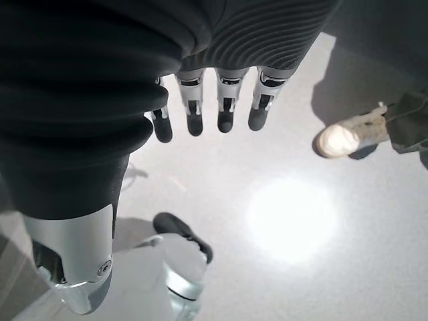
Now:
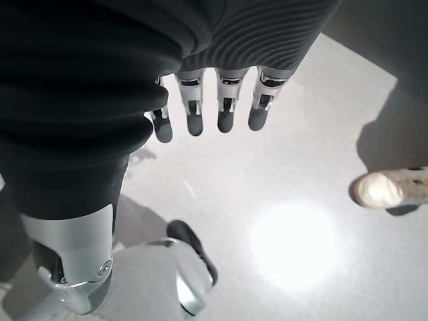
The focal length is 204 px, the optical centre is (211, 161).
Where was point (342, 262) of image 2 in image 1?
[320, 212]
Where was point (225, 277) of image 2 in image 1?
[219, 252]
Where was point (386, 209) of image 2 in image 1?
[348, 155]
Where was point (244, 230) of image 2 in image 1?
[227, 205]
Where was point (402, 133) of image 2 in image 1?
[349, 85]
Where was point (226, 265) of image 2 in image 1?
[218, 242]
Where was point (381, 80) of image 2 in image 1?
[323, 42]
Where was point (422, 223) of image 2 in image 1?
[383, 160]
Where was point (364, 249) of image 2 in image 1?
[337, 195]
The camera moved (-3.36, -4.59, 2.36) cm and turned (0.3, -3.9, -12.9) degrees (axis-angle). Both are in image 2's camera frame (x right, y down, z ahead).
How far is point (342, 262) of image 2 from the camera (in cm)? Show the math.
In image 1: (320, 212)
Lens distortion: small
Without the rotation = (320, 212) rotated by (-0.3, 3.9, 12.9) degrees = (324, 241)
Shift in y = 241 - 262 = -21 px
Pixels from centre = 241 - 161 = 80 px
Depth = (focal length × move down - pixels from centre × move ahead) / shift = (204 × (-4.59) - 80 × 2.36) / (-21) = (-936.36 - 188.8) / (-21) = -1125.16 / (-21) = 53.6 cm
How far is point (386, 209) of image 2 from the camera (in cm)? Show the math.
In image 1: (348, 155)
Lens distortion: small
Without the rotation = (348, 155) rotated by (-0.3, 3.9, 12.9) degrees = (367, 190)
Shift in x = 367 - 386 = -19 px
Pixels from centre = 367 - 211 = 156 px
Depth = (focal length × move right - pixels from centre × move ahead) / shift = (204 × (-3.36) - 156 × 2.36) / (-19) = (-685.44 - 368.16) / (-19) = -1053.6 / (-19) = 55.5 cm
